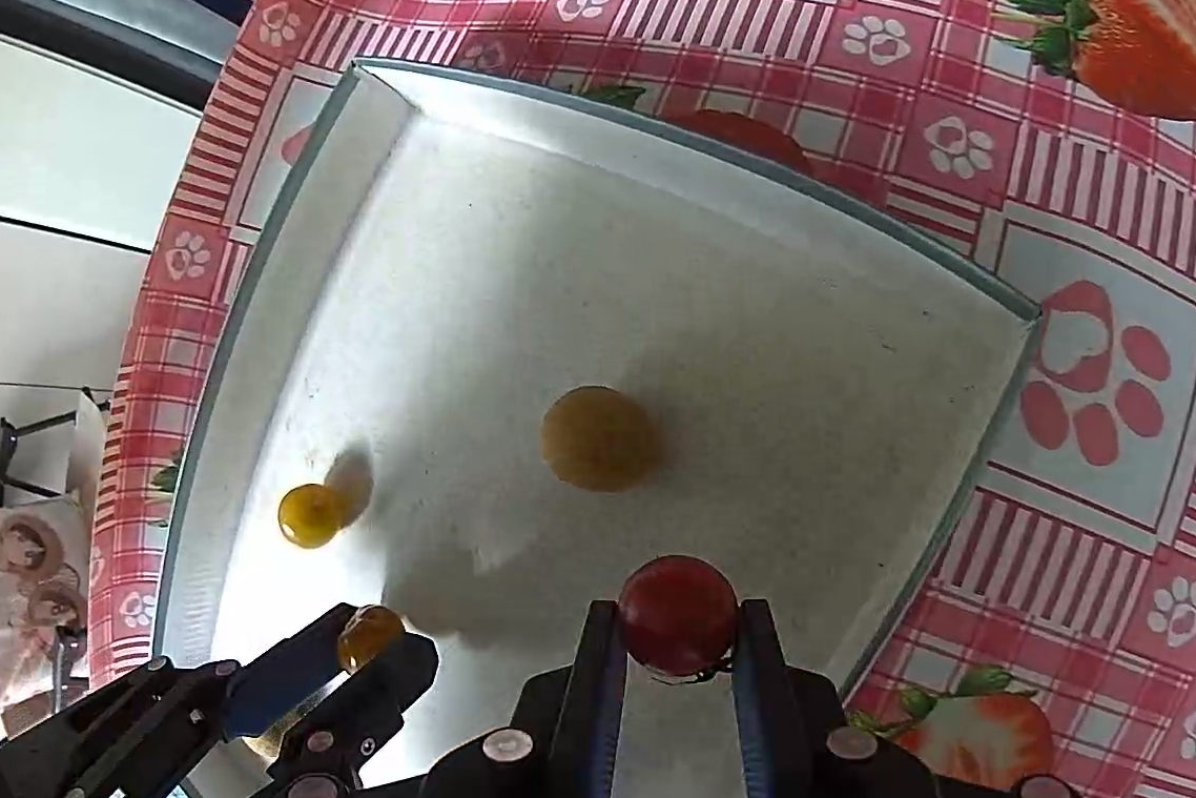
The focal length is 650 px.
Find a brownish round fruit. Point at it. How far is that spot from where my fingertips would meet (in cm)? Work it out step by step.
Where the fingertips would meet: at (679, 638), depth ≈ 12.9 cm
Brownish round fruit: at (599, 442), depth ≈ 14.5 cm
Ahead = object depth - fingertip depth = 14.5 - 12.9 = 1.6 cm
Right of the fingertips ≈ -1.8 cm
Down from the fingertips ≈ -4.1 cm
Total distance = sqrt(ahead^2 + right^2 + down^2) = sqrt(1.6^2 + (-1.8)^2 + (-4.1)^2) = 4.8 cm
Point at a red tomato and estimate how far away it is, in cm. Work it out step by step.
Position in the image: (676, 604)
Edge pixels: (678, 555), (678, 676)
Span in the image = 676 - 555 = 121 px
True span ≈ 2.2 cm
Distance = focal length * true span / span in the image = 650 * 2.2 / 121 = 11.8 cm
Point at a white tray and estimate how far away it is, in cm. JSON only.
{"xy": [471, 247], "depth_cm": 18.0}
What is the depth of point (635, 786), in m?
0.166
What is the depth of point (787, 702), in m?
0.088
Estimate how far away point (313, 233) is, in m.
0.184
